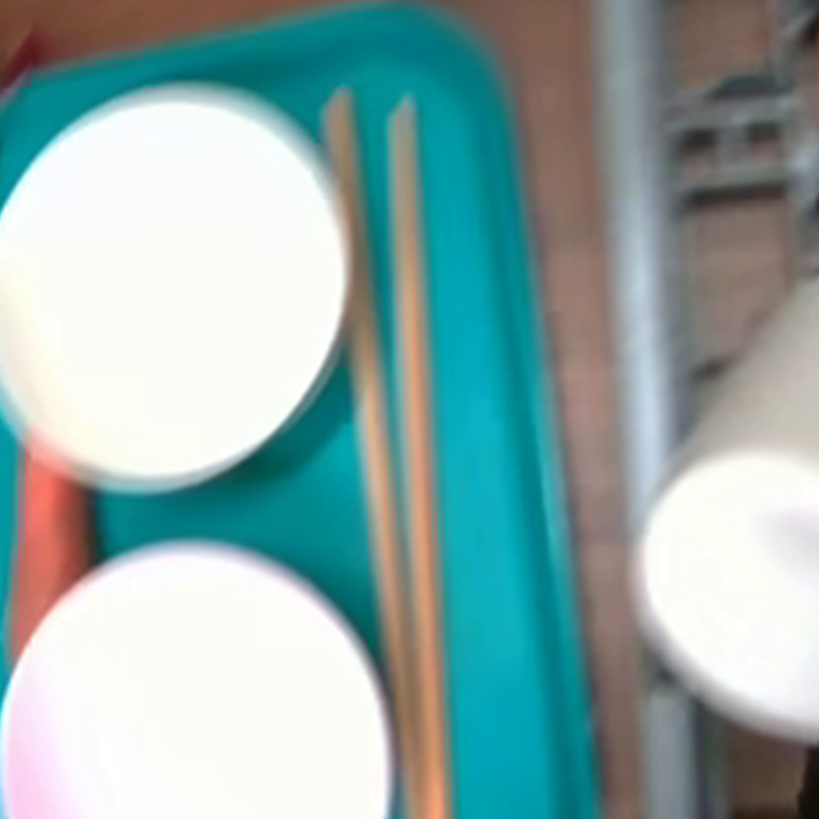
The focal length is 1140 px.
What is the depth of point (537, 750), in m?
0.340
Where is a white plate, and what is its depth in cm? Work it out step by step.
Location: (169, 271)
Opposite edges: (164, 89), (164, 484)
Apparent size = 484 − 89 = 395 px
Physical size ≈ 12.2 cm
Depth = focal length × physical size / apparent size = 1140 × 12.2 / 395 = 35.2 cm
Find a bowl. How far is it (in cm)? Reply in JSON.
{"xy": [194, 733], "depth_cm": 35.8}
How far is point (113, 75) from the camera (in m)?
0.401
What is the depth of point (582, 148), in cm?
36.4
